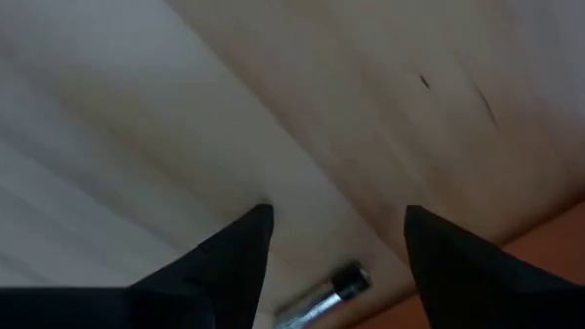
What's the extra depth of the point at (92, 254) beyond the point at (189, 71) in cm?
2.1
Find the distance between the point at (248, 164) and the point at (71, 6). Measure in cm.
5.1
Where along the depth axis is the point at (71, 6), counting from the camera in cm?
6.4
